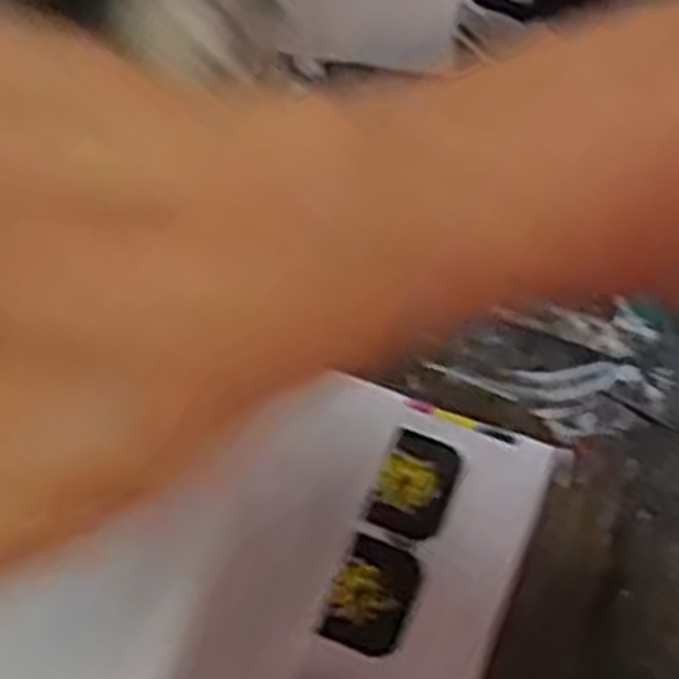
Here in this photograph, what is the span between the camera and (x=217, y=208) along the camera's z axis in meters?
0.199

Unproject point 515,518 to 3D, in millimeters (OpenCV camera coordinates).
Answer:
(80, 81, 530)

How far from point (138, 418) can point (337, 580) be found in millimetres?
333

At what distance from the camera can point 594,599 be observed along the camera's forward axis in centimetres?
51.4

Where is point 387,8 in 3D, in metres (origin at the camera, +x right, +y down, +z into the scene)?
(0.024, -0.164, 0.562)

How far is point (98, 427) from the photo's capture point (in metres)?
0.195

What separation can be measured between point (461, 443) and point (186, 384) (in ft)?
1.159

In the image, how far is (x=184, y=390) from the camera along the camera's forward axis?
200 millimetres

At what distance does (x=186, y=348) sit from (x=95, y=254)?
2.2cm

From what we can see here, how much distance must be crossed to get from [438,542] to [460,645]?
0.045 metres

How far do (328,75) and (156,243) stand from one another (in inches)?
17.61

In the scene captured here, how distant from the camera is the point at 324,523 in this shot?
1.712 ft

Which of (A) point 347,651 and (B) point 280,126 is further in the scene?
(A) point 347,651

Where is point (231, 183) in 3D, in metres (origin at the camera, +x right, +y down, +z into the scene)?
(-0.019, -0.027, 0.199)

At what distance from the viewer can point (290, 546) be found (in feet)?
1.691

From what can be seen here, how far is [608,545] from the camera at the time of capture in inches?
20.56

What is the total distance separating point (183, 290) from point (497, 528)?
357 millimetres

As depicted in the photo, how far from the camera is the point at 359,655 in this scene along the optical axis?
1.657 ft

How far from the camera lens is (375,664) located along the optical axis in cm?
50.4

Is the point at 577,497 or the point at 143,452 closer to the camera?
the point at 143,452
